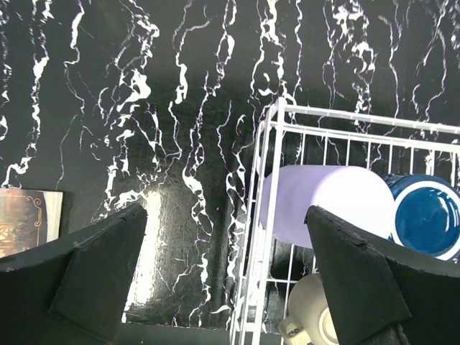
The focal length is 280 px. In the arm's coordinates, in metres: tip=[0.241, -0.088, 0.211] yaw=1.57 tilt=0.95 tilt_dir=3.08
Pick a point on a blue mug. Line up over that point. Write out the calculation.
Blue mug: at (424, 219)
Where the gripper would land: (215, 204)
Gap right in the picture ≈ 0.175 m
Gap up in the picture ≈ -0.010 m
Picture right, in the arm's axes = (cos(yaw), sin(yaw)) = (cos(1.57), sin(1.57)) = (0.001, 1.000)
Picture up, in the arm's axes = (-sin(yaw), cos(yaw)) = (-1.000, 0.001)
Move = gap right × picture right + gap up × picture up = 0.175 × (0.001, 1.000) + (-0.010) × (-1.000, 0.001) = (0.010, 0.175) m
Target = tip + move = (0.241, -0.088) + (0.010, 0.175) = (0.251, 0.087) m
Length of the move = √(0.010² + 0.175²) = 0.175 m
Lined up before the move (within 0.02 m)? 0.175 ≥ 0.02, so no
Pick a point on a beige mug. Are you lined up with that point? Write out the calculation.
Beige mug: at (309, 316)
Where the gripper would land: (215, 204)
Gap right in the picture ≈ 0.086 m
Gap up in the picture ≈ -0.103 m
Picture right, in the arm's axes = (cos(yaw), sin(yaw)) = (cos(1.57), sin(1.57)) = (0.001, 1.000)
Picture up, in the arm's axes = (-sin(yaw), cos(yaw)) = (-1.000, 0.001)
Move = gap right × picture right + gap up × picture up = 0.086 × (0.001, 1.000) + (-0.103) × (-1.000, 0.001) = (0.103, 0.086) m
Target = tip + move = (0.241, -0.088) + (0.103, 0.086) = (0.344, -0.002) m
Length of the move = √(0.103² + 0.086²) = 0.134 m
Lined up (within 0.02 m)? 0.134 ≥ 0.02, so no
